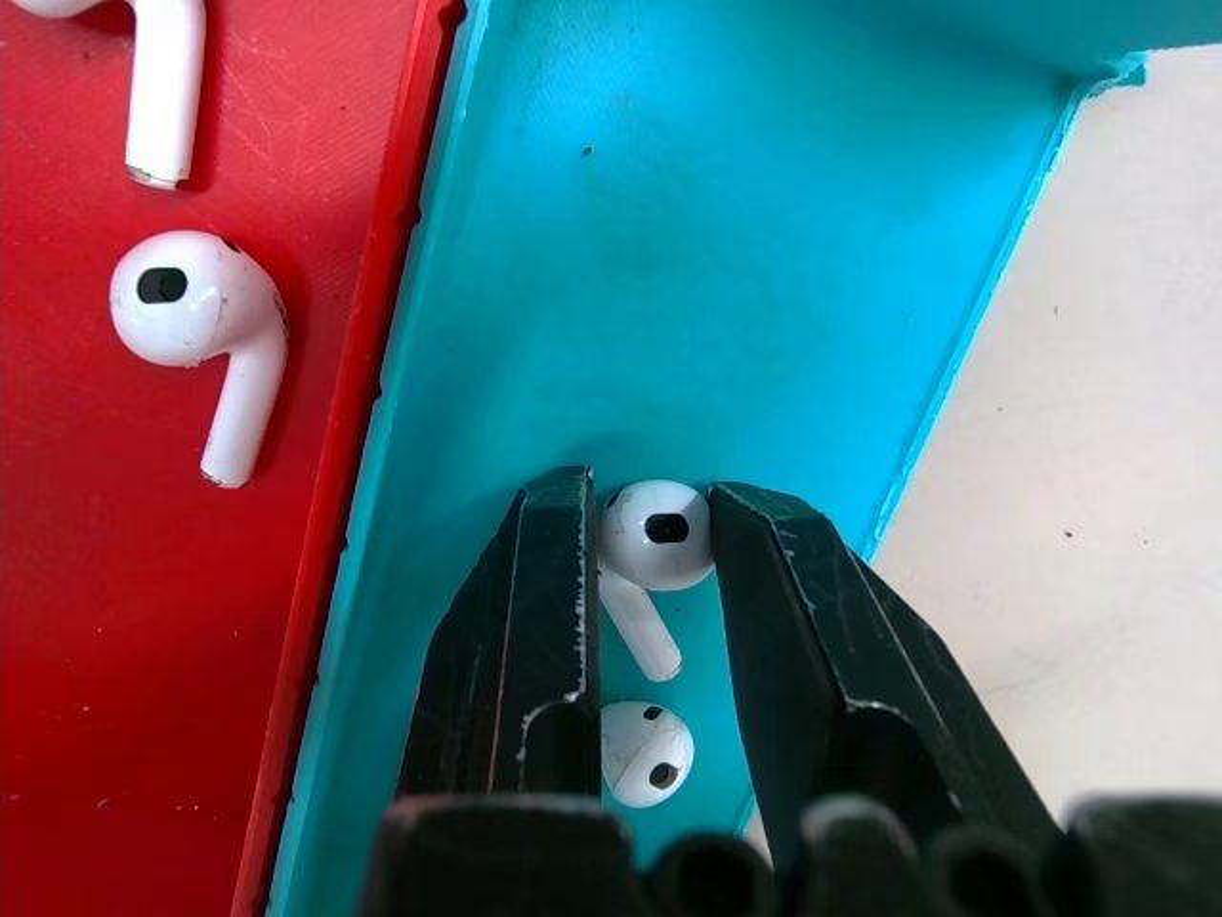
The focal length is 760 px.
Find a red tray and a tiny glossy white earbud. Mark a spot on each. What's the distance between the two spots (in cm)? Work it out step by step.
Red tray: pixel (159, 597), depth ≈ 10.0 cm
Tiny glossy white earbud: pixel (193, 300), depth ≈ 7.9 cm
Difference across the image ≈ 3.8 cm
Depth difference = 10.0 − 7.9 = 2.1 cm
Distance = √(difference across the image² + depth difference²) = √(3.8² + 2.1²) = 4.3 cm
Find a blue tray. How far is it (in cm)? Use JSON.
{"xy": [715, 237], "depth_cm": 9.5}
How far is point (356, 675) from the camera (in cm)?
10.3
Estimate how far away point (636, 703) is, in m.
0.111
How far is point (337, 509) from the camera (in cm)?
7.3
